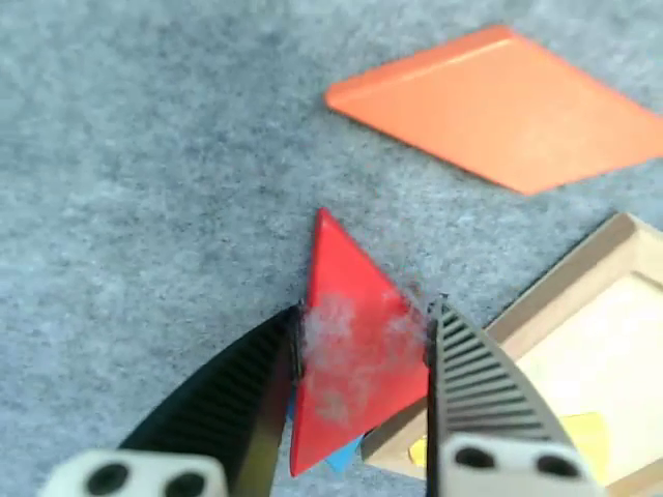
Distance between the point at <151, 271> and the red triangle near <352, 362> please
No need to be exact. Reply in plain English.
That's roughly 0.06 m.
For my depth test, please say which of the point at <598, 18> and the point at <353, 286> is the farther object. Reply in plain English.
The point at <353, 286> lies farther out.
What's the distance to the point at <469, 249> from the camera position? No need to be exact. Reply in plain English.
0.12 m from the camera.
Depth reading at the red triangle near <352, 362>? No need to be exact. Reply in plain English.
Its depth is about 0.12 m.
